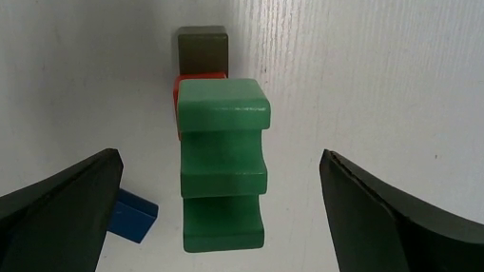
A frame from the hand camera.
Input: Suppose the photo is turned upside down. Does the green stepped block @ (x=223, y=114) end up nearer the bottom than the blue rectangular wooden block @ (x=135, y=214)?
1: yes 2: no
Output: 1
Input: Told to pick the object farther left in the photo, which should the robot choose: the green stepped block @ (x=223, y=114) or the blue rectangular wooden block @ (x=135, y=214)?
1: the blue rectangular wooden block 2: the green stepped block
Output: 1
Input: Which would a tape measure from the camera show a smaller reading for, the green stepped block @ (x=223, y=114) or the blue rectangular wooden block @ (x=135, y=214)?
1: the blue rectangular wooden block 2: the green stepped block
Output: 2
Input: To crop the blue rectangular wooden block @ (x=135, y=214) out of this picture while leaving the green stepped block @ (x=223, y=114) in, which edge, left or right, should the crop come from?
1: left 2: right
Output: 1
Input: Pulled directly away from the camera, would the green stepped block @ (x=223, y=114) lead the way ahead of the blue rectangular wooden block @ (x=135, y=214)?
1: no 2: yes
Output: 1
